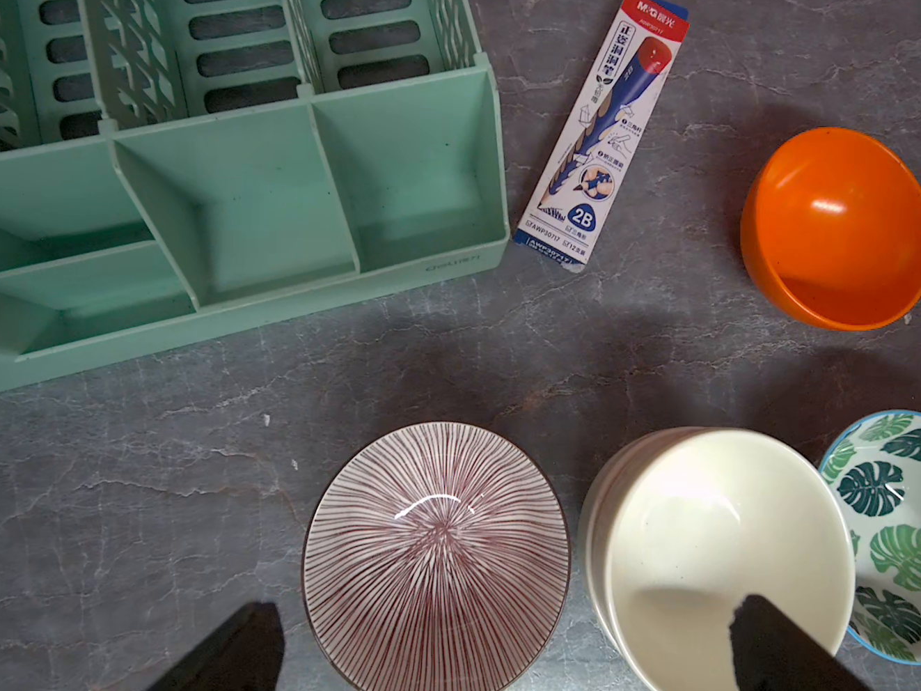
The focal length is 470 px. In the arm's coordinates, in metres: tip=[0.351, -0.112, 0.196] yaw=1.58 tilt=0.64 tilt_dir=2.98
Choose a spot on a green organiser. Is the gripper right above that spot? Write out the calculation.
Green organiser: pixel (84, 217)
Spot straight below the gripper: (467, 507)
Error right in the image ≈ -0.191 m
Error up in the image ≈ 0.135 m
Image right, in the arm's axes = (cos(yaw), sin(yaw)) = (cos(1.58), sin(1.58)) = (-0.009, 1.000)
Image up, in the arm's axes = (-sin(yaw), cos(yaw)) = (-1.000, -0.009)
Move = error right · image right + error up · image up = -0.191 · (-0.009, 1.000) + 0.135 · (-1.000, -0.009) = (-0.133, -0.192) m
New position = tip + move = (0.351, -0.112) + (-0.133, -0.192) = (0.218, -0.304) m
Distance to move = √((-0.133)² + (-0.192)²) = 0.234 m
Lined up (within 0.02 m)? 0.234 ≥ 0.02, so no
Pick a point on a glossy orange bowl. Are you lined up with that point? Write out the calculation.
Glossy orange bowl: pixel (836, 217)
Spot straight below the gripper: (467, 507)
Error right in the image ≈ 0.237 m
Error up in the image ≈ 0.163 m
Image right, in the arm's axes = (cos(yaw), sin(yaw)) = (cos(1.58), sin(1.58)) = (-0.009, 1.000)
Image up, in the arm's axes = (-sin(yaw), cos(yaw)) = (-1.000, -0.009)
Move = error right · image right + error up · image up = 0.237 · (-0.009, 1.000) + 0.163 · (-1.000, -0.009) = (-0.165, 0.236) m
New position = tip + move = (0.351, -0.112) + (-0.165, 0.236) = (0.186, 0.124) m
Distance to move = √((-0.165)² + 0.236²) = 0.288 m
Lined up (within 0.02 m)? 0.288 ≥ 0.02, so no
